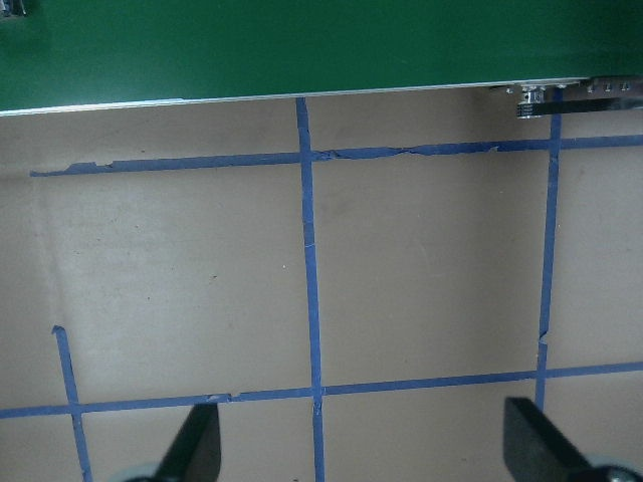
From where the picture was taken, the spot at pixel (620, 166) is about 0.455 meters away.
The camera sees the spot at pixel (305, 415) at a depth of 0.492 meters.
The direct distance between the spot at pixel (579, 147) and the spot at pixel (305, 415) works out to 0.383 meters.
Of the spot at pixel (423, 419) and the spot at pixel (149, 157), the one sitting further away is the spot at pixel (423, 419).
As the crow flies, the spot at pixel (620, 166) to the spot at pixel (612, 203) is 0.037 meters.
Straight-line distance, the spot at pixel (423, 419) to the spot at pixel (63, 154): 0.443 meters.
